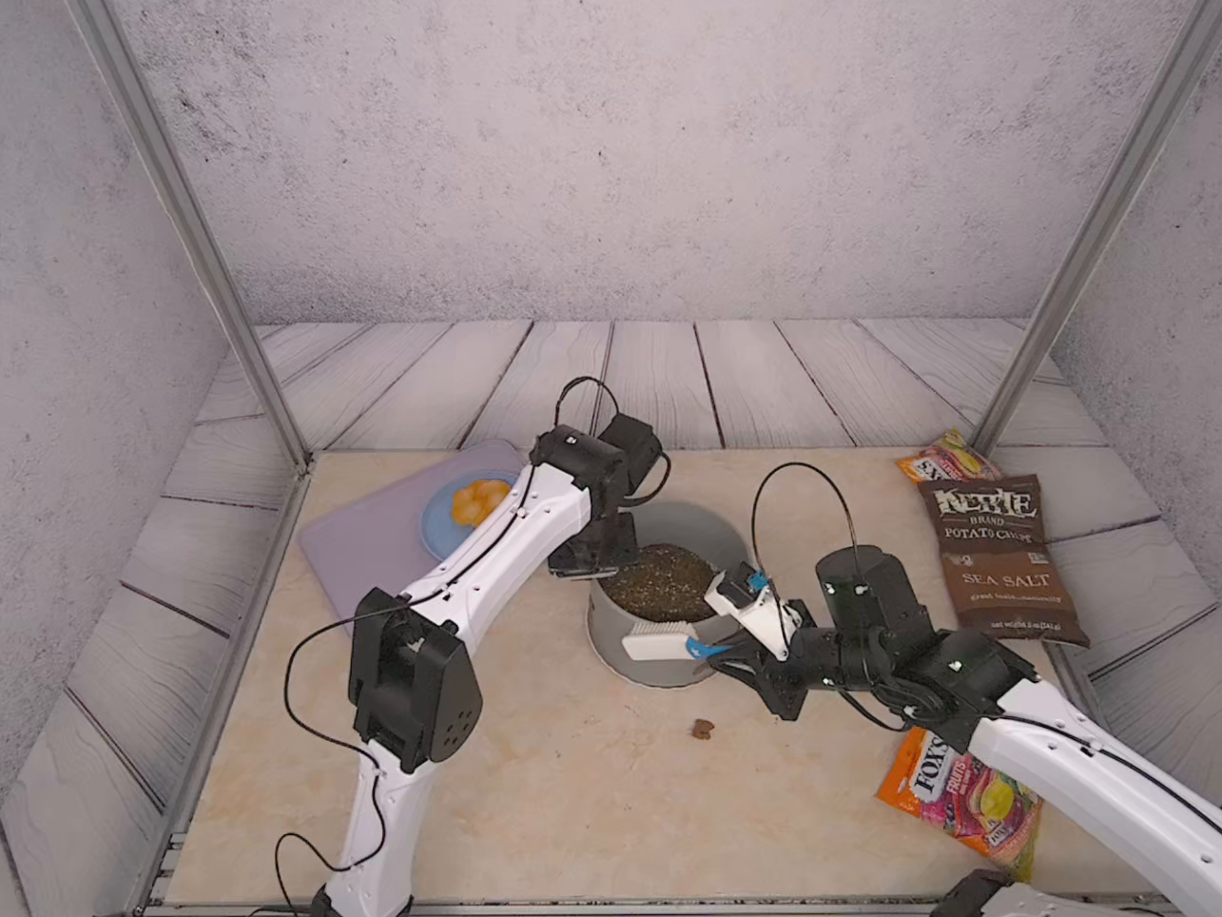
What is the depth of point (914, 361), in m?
1.132
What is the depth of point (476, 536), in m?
0.585
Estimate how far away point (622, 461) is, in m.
0.657
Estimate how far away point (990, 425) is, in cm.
120.0
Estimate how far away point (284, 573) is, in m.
1.077
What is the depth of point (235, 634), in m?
1.066
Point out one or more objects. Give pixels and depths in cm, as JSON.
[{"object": "orange Fox's candy bag", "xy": [950, 460], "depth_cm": 117.5}, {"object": "brown Kettle chips bag", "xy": [1006, 586], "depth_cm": 103.0}]
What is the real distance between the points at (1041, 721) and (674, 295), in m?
0.742
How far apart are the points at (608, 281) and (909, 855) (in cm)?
82.6
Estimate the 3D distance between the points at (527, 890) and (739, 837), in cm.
25.0
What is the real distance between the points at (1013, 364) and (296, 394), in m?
1.143
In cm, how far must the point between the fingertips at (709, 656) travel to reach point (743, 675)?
4.3
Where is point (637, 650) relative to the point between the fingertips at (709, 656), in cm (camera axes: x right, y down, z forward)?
-7.1, 0.7, 7.0
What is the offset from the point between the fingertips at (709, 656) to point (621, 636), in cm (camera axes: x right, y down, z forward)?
-9.0, -0.8, 7.0
